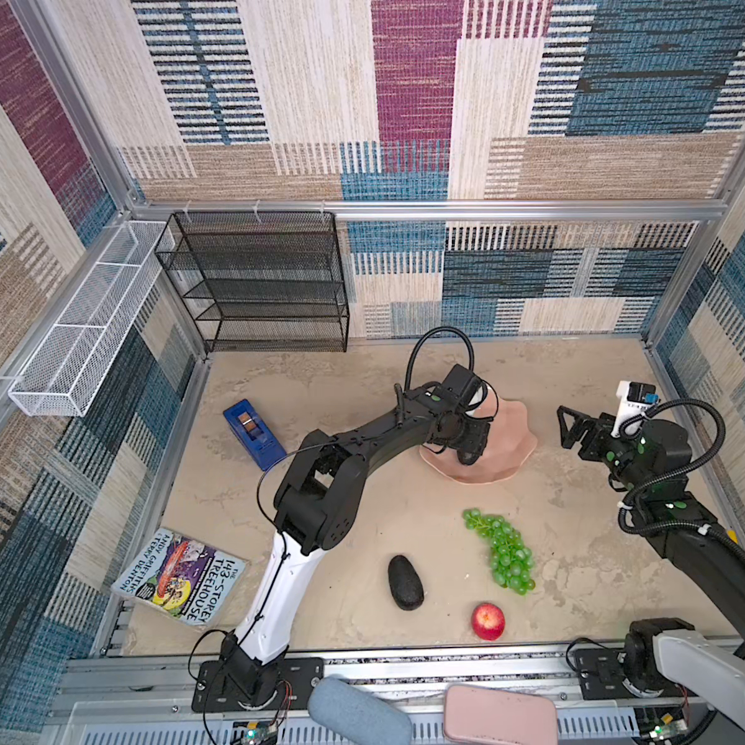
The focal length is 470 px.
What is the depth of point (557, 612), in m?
0.82
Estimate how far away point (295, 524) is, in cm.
59.6
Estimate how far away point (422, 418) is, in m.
0.70
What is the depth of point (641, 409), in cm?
72.2
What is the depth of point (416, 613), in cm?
81.9
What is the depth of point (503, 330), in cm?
126.0
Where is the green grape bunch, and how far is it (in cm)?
(513, 564), 83.3 cm
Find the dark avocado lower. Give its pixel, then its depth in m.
(406, 587), 0.797 m
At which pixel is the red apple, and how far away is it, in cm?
(488, 619), 76.5 cm
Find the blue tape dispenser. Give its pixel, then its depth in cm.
(243, 419), 99.3 cm
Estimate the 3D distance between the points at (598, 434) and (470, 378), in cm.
22.4
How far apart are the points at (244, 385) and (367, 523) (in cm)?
47.6
